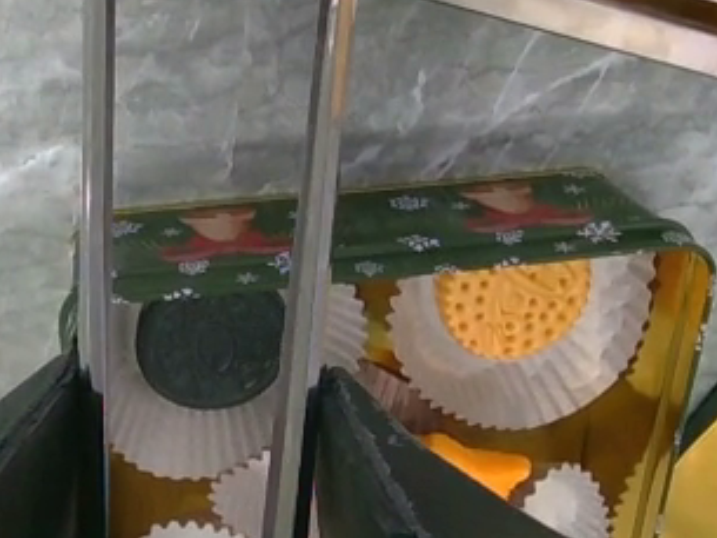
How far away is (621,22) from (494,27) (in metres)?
0.034

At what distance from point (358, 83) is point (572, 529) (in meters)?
0.166

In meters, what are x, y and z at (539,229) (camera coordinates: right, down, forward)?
(0.046, -0.010, 0.248)

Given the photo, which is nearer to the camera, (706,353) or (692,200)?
(692,200)

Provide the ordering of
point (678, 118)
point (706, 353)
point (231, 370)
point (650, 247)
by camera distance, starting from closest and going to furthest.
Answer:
point (650, 247)
point (231, 370)
point (678, 118)
point (706, 353)

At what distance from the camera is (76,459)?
0.130m

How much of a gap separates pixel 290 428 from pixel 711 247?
223mm

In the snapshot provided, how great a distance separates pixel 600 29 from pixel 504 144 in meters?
0.042

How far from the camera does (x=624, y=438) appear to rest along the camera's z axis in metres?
0.305

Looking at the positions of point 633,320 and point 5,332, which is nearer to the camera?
point 5,332

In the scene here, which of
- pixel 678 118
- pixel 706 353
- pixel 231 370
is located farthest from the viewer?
pixel 706 353

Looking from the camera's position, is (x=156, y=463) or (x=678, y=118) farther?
(x=678, y=118)

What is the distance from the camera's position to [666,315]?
0.905ft

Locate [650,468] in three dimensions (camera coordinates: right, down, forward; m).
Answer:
(0.089, 0.062, 0.297)

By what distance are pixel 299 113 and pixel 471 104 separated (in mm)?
51

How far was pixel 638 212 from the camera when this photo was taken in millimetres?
259

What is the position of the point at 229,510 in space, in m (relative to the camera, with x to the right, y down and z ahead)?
(-0.039, 0.073, 0.275)

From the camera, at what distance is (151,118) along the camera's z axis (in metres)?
0.250

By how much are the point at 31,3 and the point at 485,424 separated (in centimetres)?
18.0

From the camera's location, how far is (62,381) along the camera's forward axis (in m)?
0.126

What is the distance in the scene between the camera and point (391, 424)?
117 mm

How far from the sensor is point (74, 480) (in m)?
0.129

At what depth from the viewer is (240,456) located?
271mm
